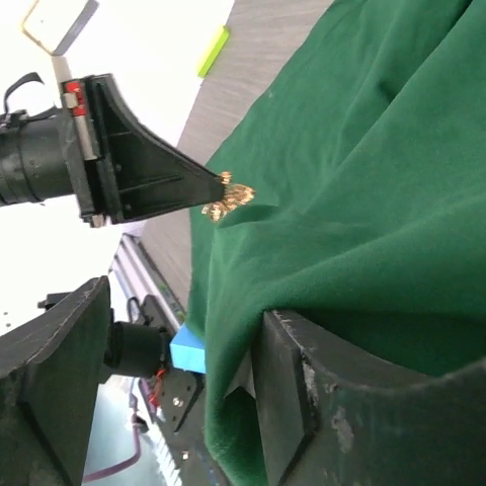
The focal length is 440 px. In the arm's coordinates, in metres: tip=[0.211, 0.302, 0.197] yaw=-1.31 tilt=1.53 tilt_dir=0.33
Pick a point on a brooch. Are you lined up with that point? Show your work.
Brooch: at (230, 196)
Spot straight below the gripper: (477, 379)
Error right in the image ≈ -0.084 m
Error up in the image ≈ 0.149 m
Image right, in the arm's axes = (cos(yaw), sin(yaw)) = (cos(-1.31), sin(-1.31)) = (0.258, -0.966)
Image up, in the arm's axes = (-sin(yaw), cos(yaw)) = (0.966, 0.258)
Move = error right * image right + error up * image up = -0.084 * (0.258, -0.966) + 0.149 * (0.966, 0.258) = (0.122, 0.120) m
Target = tip + move = (0.211, 0.302) + (0.122, 0.120) = (0.333, 0.422) m
Length of the move = sqrt(0.122^2 + 0.120^2) = 0.171 m
Lined up (within 0.02 m)? 0.171 >= 0.02, so no
